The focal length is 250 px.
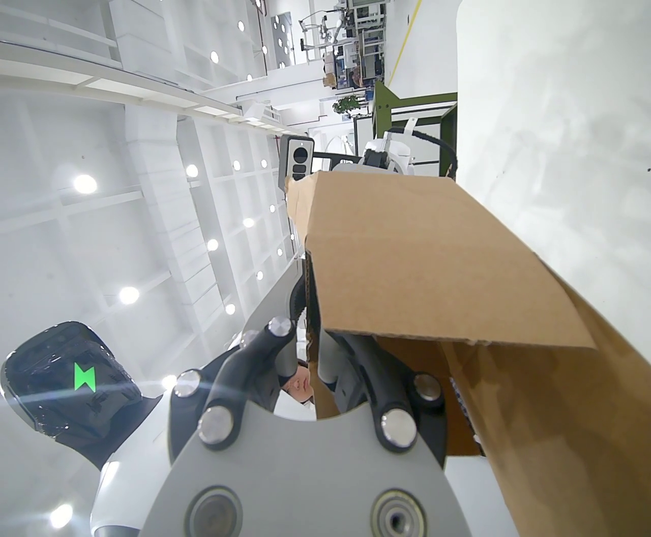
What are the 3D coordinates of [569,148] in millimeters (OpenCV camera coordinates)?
(278, -118, 255)

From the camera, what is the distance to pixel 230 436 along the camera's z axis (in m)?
0.05

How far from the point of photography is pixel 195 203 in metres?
4.64

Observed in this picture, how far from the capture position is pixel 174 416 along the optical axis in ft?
0.20

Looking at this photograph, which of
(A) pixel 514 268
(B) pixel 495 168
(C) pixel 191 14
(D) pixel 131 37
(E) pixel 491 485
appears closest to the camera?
(A) pixel 514 268

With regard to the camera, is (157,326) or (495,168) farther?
(157,326)

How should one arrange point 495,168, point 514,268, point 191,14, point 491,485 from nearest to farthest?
point 514,268 < point 491,485 < point 495,168 < point 191,14

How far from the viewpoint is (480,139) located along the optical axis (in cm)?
44.4

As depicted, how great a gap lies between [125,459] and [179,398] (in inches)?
15.59

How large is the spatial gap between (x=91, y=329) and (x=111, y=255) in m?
4.03

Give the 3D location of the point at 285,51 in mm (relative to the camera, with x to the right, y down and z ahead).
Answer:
(-854, -4289, 4990)

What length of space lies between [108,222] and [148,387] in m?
2.58

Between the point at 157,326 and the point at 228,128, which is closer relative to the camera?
the point at 157,326

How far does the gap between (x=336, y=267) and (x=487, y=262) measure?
0.07 m

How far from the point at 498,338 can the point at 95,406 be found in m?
0.57

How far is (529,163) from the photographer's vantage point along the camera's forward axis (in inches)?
12.74

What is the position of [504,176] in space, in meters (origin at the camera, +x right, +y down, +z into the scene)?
(0.293, -0.125, 0.385)

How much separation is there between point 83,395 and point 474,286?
0.57 metres

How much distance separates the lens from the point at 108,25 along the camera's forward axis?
305.7 cm

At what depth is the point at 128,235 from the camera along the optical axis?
3592 millimetres

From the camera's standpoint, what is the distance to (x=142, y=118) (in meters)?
3.51

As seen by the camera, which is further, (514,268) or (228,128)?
(228,128)

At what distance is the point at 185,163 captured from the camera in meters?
4.48
